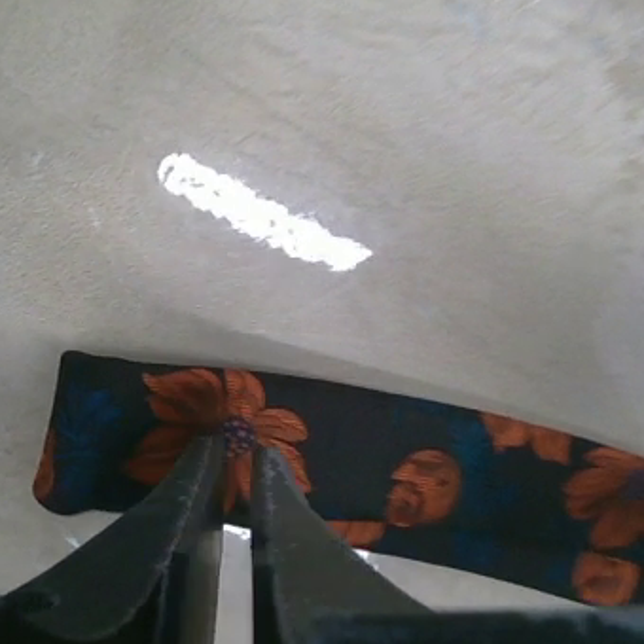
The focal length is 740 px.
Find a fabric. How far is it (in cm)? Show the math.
Position in the image: (495, 495)
Opposite edges: (457, 566), (492, 415)
Apparent size = √((492 − 457)² + (566 − 415)²) = 155 px
Real size ≈ 4.4 cm
Depth = focal length × real size / apparent size = 740 × 4.4 / 155 = 21.0 cm
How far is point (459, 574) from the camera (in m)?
0.21
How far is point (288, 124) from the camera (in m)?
0.18
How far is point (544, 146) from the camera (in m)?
0.20
